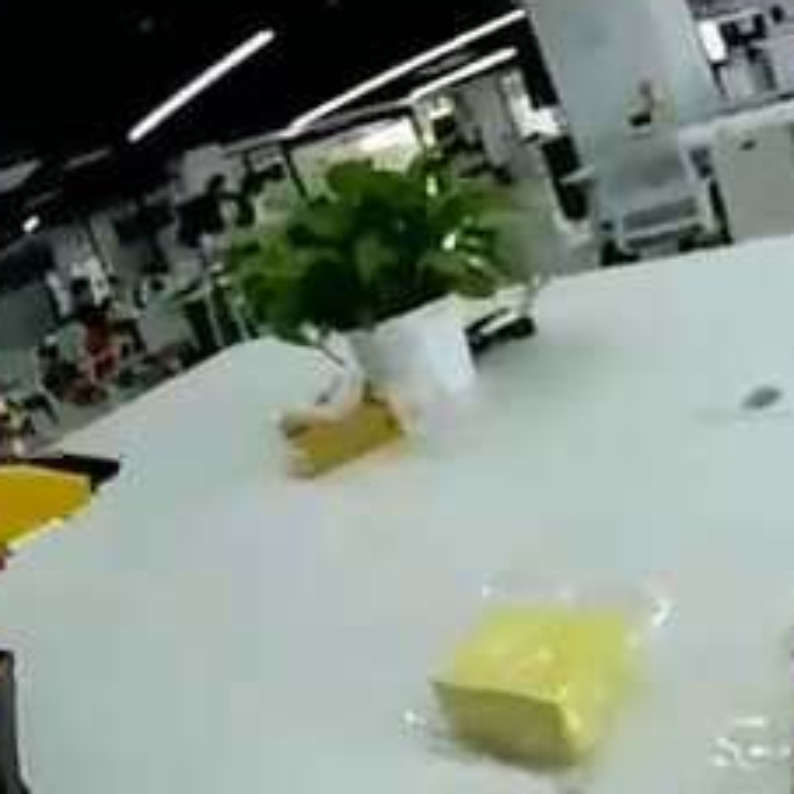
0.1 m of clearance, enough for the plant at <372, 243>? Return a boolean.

False

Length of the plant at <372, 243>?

0.354 m.

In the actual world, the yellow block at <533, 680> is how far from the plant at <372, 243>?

0.571 m.

